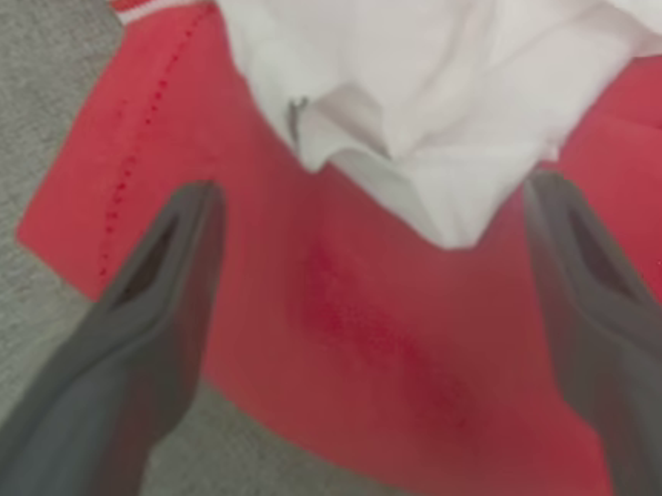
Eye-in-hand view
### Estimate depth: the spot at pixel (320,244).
14.1 cm

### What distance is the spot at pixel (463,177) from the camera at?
11.8 cm

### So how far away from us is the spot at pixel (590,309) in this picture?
8.1 cm

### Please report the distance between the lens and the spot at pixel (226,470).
15.8 cm

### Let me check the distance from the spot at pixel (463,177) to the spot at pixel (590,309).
4.2 cm

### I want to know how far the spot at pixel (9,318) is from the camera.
15.2 cm

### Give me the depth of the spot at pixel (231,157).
13.4 cm

